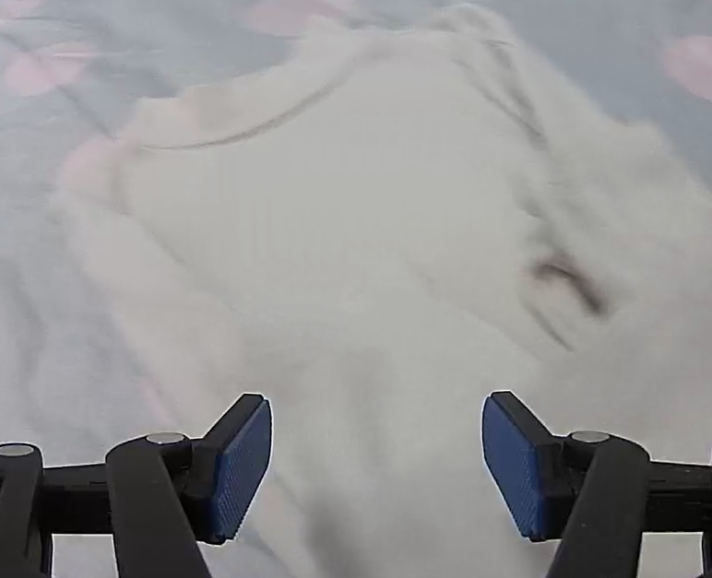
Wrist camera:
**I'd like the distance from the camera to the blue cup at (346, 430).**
Blue cup not visible.

